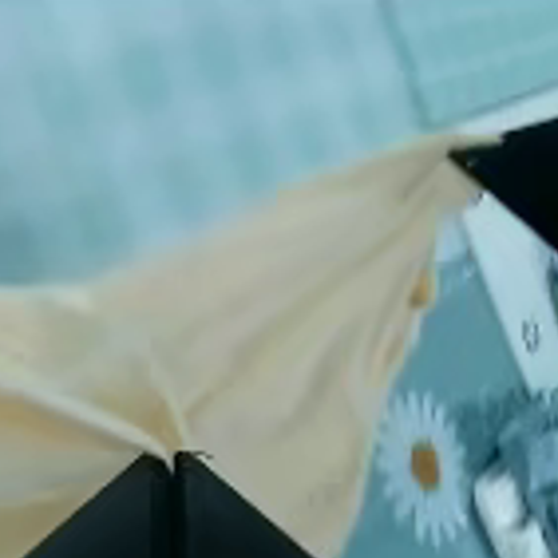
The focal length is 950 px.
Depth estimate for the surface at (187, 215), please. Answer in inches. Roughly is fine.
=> The depth is 26 inches.
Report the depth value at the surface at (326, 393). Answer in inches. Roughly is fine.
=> Around 28 inches.
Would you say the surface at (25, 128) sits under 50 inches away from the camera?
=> yes
